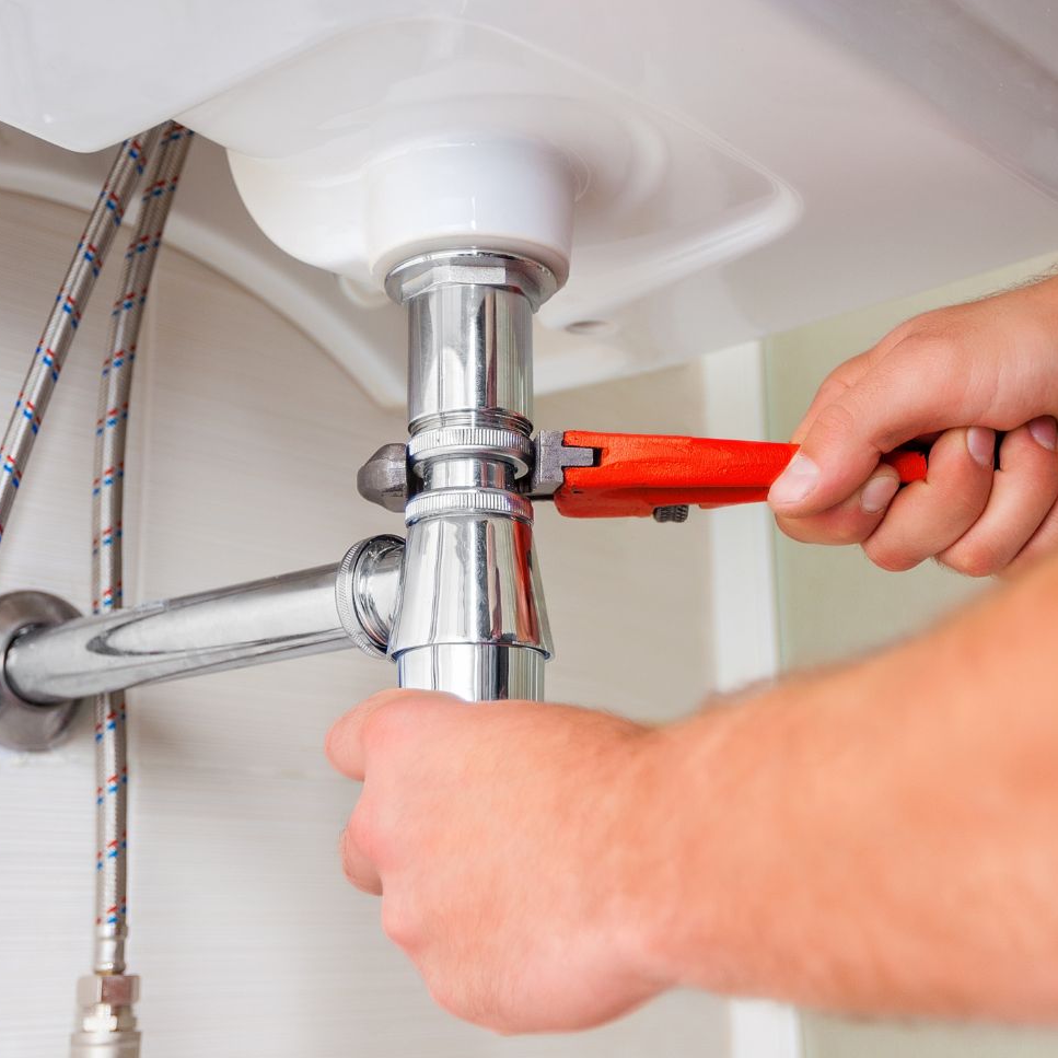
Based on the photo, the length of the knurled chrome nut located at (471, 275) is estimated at 4.8 cm.
